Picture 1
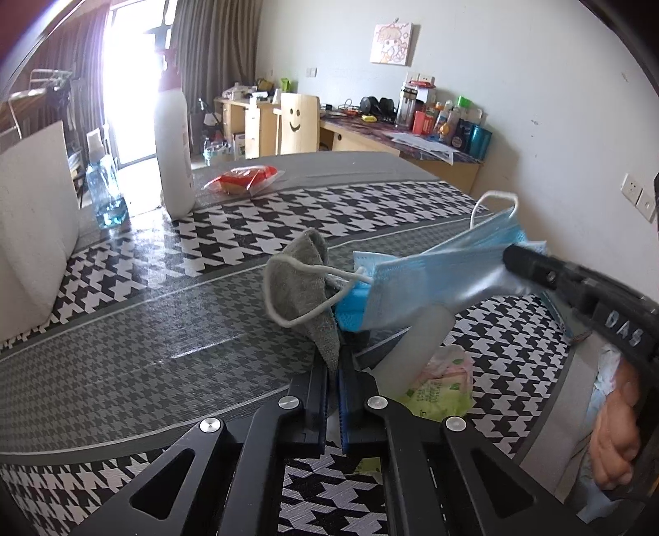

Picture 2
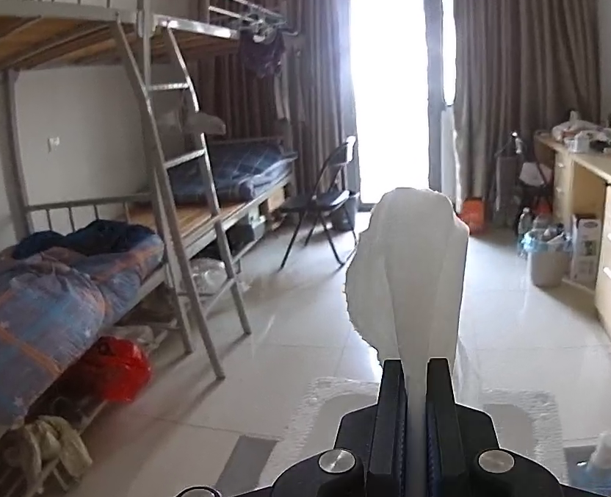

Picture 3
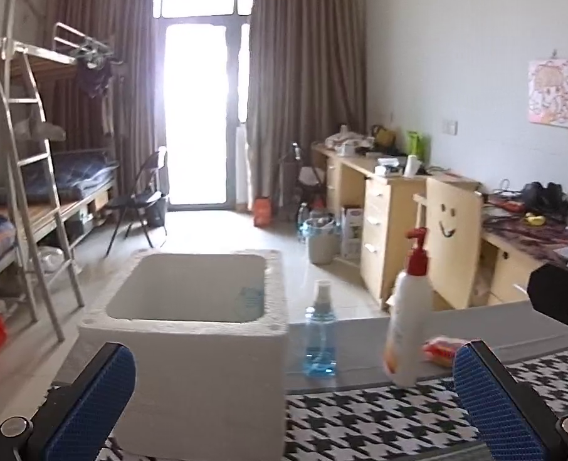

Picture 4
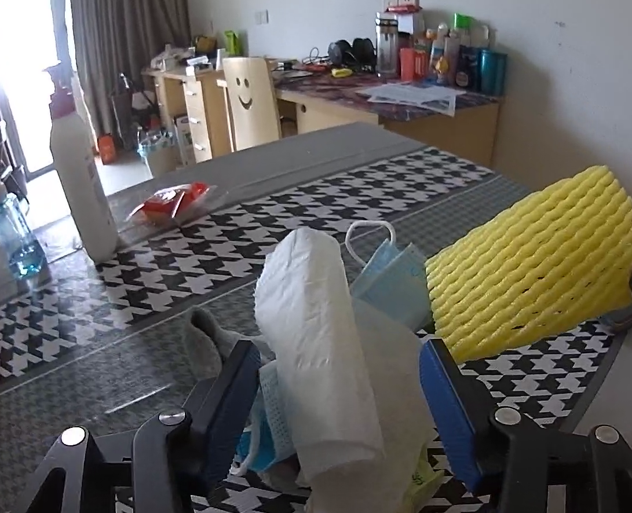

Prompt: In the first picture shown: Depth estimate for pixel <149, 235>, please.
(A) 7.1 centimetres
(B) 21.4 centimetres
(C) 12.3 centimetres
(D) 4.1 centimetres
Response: B

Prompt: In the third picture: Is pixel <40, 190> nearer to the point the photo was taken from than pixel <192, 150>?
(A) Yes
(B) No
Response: A

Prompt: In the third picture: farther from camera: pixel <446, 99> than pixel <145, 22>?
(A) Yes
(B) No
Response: B

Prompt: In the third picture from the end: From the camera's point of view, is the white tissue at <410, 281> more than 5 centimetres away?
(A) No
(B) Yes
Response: B

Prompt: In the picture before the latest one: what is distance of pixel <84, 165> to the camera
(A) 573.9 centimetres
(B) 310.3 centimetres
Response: B

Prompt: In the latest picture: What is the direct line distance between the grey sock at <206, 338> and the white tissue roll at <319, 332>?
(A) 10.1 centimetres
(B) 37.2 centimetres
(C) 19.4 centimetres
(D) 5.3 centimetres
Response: D

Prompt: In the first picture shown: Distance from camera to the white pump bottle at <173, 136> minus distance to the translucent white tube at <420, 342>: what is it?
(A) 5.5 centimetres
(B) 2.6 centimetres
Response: A

